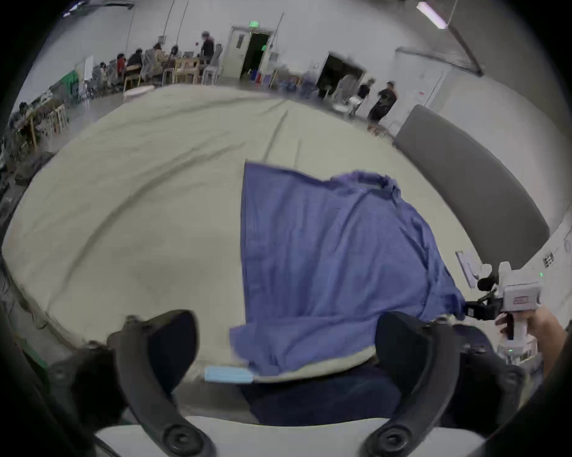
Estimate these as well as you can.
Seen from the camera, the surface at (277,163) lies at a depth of 40.0 centimeters.
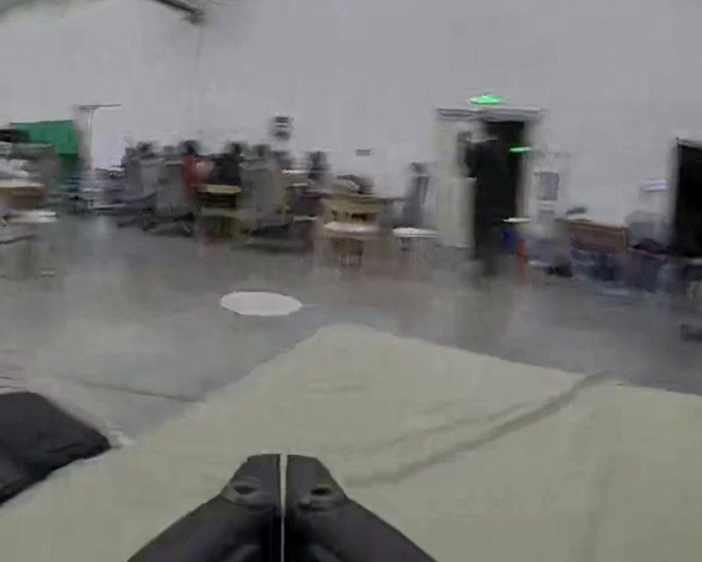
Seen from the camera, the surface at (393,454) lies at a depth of 95.0 centimeters.
